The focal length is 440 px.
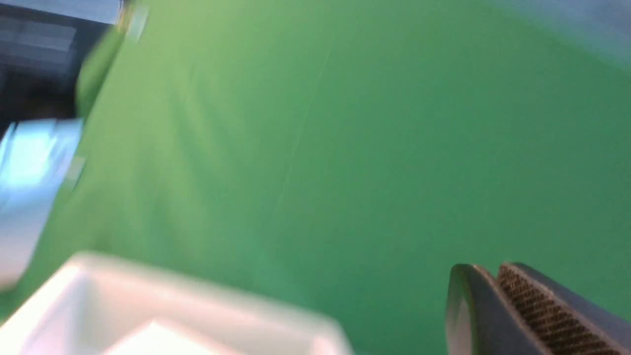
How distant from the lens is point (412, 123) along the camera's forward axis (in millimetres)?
681

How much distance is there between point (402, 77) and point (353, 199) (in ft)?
0.656

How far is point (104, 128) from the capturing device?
658 millimetres

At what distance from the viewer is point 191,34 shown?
2.106 ft

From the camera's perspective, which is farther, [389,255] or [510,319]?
[389,255]

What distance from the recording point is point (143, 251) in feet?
2.260

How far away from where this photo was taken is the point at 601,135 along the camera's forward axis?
70.2cm

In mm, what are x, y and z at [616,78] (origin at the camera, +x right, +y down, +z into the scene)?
(463, -162, 690)

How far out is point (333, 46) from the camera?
65.5 cm

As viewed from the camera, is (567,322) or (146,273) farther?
(146,273)

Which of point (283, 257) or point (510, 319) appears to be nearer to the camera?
point (510, 319)

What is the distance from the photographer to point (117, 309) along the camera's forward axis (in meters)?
0.636

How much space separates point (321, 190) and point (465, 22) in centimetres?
32.7

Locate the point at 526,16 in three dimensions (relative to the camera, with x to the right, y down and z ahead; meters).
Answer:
(0.312, -0.248, 0.667)

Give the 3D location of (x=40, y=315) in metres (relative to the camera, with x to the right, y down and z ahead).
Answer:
(-0.295, 0.142, 0.475)

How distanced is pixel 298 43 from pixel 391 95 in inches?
6.25

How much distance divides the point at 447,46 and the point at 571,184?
0.977 feet

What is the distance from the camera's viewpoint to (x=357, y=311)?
2.411ft

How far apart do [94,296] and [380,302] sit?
43.1 centimetres

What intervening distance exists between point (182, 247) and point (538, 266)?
576 millimetres

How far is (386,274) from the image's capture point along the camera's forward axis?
724 mm
